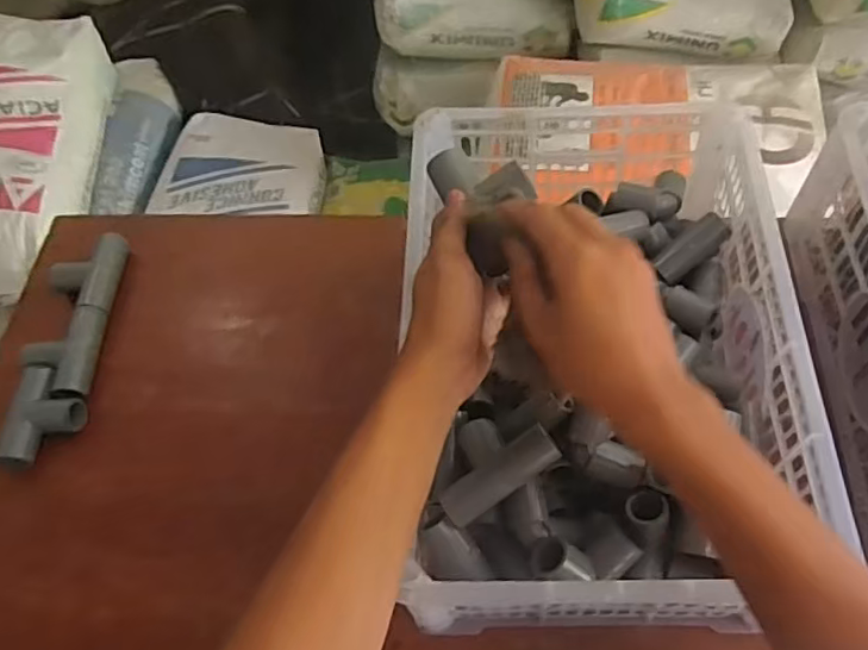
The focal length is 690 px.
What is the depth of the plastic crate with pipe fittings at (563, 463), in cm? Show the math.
Opposite edges: (629, 104), (629, 624)
Actual size ≈ 41.0 cm
Size in pixels = 624 − 104 = 520 px
Distance from the camera = focal length × actual size / size in pixels = 690 × 41.0 / 520 = 54.4 cm
